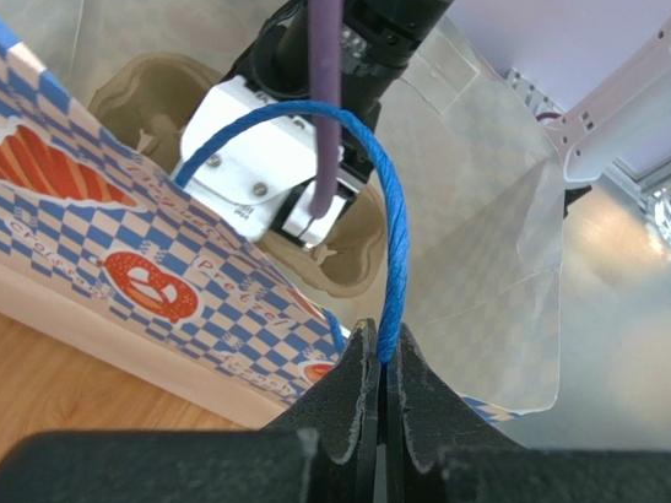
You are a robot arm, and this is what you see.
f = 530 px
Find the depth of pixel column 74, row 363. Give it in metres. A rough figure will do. Pixel column 74, row 363 lies at roughly 0.41 metres from the camera.
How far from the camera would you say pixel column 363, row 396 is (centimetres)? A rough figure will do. From the lens, pixel column 363, row 396 is about 9 centimetres away.
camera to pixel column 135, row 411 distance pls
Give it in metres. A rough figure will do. Pixel column 135, row 411 has a depth from the camera of 0.41 metres.
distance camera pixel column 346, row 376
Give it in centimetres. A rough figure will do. The distance from the camera to pixel column 346, row 376 is 10 centimetres.
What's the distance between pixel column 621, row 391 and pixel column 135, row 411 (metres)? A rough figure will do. As the crow flies, pixel column 621, row 391 to pixel column 135, row 411 is 0.55 metres.
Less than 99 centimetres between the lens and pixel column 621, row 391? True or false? true
